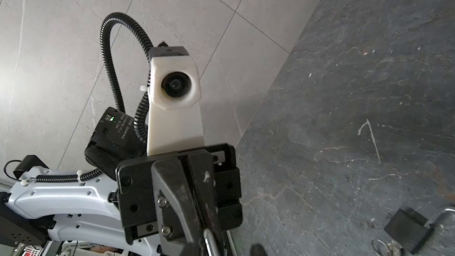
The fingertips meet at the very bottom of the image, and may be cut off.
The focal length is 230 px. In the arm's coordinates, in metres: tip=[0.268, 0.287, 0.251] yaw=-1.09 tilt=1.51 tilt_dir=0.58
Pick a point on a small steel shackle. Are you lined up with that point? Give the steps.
Small steel shackle: at (450, 209)
Spot straight below the gripper: (220, 253)
Gap right in the image ≈ 0.051 m
Gap up in the image ≈ 0.086 m
Image right, in the arm's axes = (cos(yaw), sin(yaw)) = (cos(-1.09), sin(-1.09)) = (0.462, -0.887)
Image up, in the arm's axes = (-sin(yaw), cos(yaw)) = (0.887, 0.462)
Move = gap right × image right + gap up × image up = 0.051 × (0.462, -0.887) + 0.086 × (0.887, 0.462) = (0.100, -0.006) m
Goal = tip + move = (0.268, 0.287) + (0.100, -0.006) = (0.368, 0.281) m
Length of the move = √(0.100² + (-0.006)²) = 0.100 m
Lined up (within 0.02 m)? 0.100 ≥ 0.02, so no
